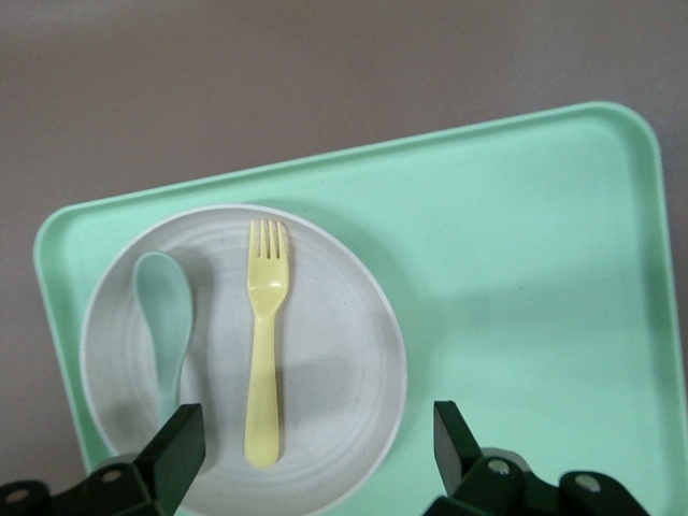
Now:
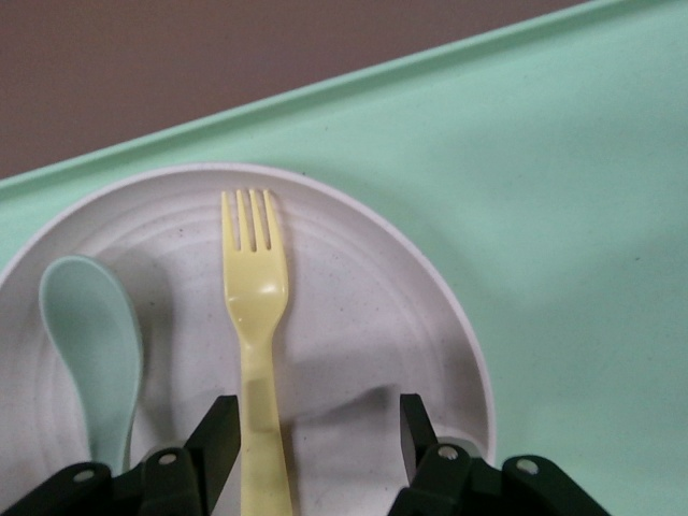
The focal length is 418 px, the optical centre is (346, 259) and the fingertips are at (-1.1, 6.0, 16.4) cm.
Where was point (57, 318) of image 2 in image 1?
[143, 291]
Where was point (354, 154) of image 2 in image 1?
[339, 200]
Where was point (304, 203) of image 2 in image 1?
[302, 232]
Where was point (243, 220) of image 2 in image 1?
[263, 238]
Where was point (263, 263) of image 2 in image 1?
[274, 267]
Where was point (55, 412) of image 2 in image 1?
[132, 347]
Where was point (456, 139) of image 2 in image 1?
[408, 196]
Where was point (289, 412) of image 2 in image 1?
[282, 363]
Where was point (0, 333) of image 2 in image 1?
[107, 294]
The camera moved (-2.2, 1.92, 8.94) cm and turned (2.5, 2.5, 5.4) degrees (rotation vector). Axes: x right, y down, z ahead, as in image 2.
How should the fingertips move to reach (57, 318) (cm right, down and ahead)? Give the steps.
Match in image 1: (143, 291)
Lens distortion: small
With the camera's turn undone = (143, 291) rotated by (-2.5, -2.5, -5.4) degrees = (124, 331)
Parallax in x = 124 - 57 = 67 px
Pixels from centre = 124 - 346 = -222 px
Depth = (focal length * move right - pixels from centre * move ahead) / parallax = (418 * (-2.2) - (-222) * 8.94) / 67 = (-919.6 - (-1984.68)) / 67 = 1065.08 / 67 = 15.9 cm
Right of the camera ≈ -11.2 cm
Down from the camera ≈ 2.3 cm
Offset = (right, down, depth) - fingertips = (-11.2, 2.3, 15.9) - (-1.1, 6.0, 16.4) = (-10.1, -3.7, -0.5) cm
If I closed now, would that point be between the fingertips? no
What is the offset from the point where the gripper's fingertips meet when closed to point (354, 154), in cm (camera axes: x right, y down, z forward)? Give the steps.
Match in image 1: (339, 200)
Lens distortion: small
With the camera's turn undone = (339, 200) rotated by (-2.5, -2.5, -5.4) degrees = (316, 220)
Parallax in y = 220 - 154 = 66 px
Pixels from centre = 220 - 259 = -39 px
Depth = (focal length * move down - pixels from centre * move ahead) / parallax = (418 * 1.92 - (-39) * 8.94) / 66 = (802.56 - (-348.66)) / 66 = 1151.22 / 66 = 17.4 cm
Right of the camera = (x - centre x) * depth / focal length = (354 - 346) * 17.4 / 418 = 0.3 cm
Down from the camera = (y - centre y) * depth / focal length = (154 - 259) * 17.4 / 418 = -4.4 cm
Offset = (right, down, depth) - fingertips = (0.3, -4.4, 17.4) - (-1.1, 6.0, 16.4) = (1.4, -10.4, 1.0) cm
If I closed now, would that point be between the fingertips? no
